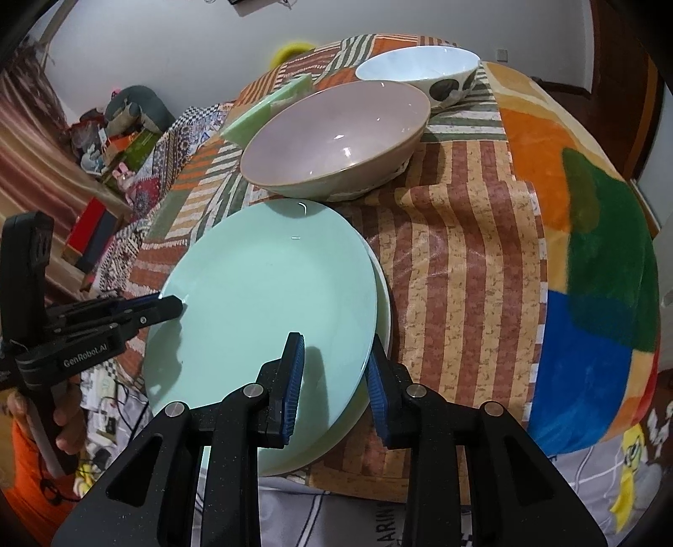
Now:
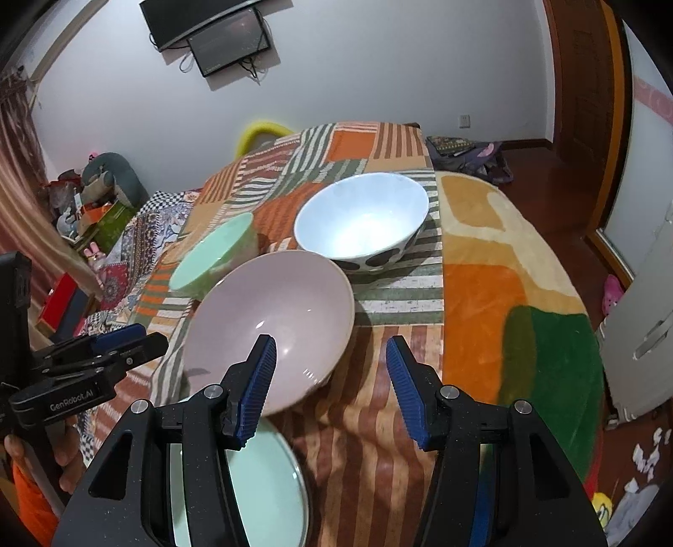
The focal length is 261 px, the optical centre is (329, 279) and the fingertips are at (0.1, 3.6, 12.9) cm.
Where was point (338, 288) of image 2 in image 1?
[409, 97]
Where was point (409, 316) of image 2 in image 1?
[474, 136]
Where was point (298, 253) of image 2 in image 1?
[363, 83]
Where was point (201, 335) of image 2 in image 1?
[258, 158]
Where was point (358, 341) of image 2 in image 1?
[428, 152]
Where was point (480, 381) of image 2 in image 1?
[551, 189]
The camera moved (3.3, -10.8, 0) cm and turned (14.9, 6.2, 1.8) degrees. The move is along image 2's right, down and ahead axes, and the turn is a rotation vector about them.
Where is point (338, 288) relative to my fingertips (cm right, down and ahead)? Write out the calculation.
Same point in image 1: (409, 97)
Lens distortion: too large to triangulate
Depth ≈ 20.1 cm
Right of the camera = (x - centre x) · depth / focal length = (338 - 329) · 20.1 / 261 = 0.7 cm
Down from the camera = (y - centre y) · depth / focal length = (288 - 279) · 20.1 / 261 = 0.7 cm
From the fingertips = (right, down, depth) - fingertips = (0.7, 0.7, 20.1) - (0.1, 3.6, 12.9) = (0.6, -2.9, 7.2) cm
If I closed now, would that point be between the fingertips? no
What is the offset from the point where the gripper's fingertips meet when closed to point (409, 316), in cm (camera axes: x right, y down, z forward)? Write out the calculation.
Same point in image 1: (474, 136)
Lens distortion: too large to triangulate
Depth ≈ 21.0 cm
Right of the camera ≈ 6.7 cm
Down from the camera ≈ 3.1 cm
From the fingertips = (right, down, depth) - fingertips = (6.7, 3.1, 21.0) - (0.1, 3.6, 12.9) = (6.6, -0.5, 8.1) cm
If I closed now, would that point be between the fingertips? no
